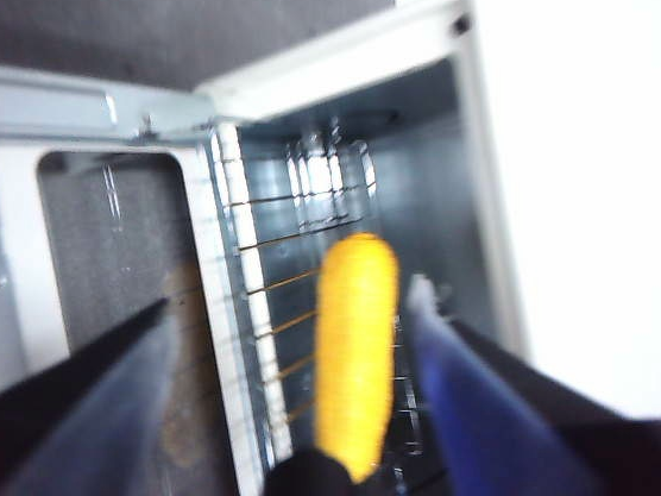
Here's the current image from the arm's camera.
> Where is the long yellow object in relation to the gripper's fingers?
It is between the two blurry fingers of the gripper.
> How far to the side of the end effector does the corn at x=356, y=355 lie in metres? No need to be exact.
0.03 metres right
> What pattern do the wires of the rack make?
They make a row of thin parallel lines.
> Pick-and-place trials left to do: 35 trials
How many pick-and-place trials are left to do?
35 trials
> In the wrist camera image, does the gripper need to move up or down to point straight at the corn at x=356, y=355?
Down
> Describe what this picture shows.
A gripper reaches with a yellow corn cob toward an open, pale-framed oven that has a wire rack inside.
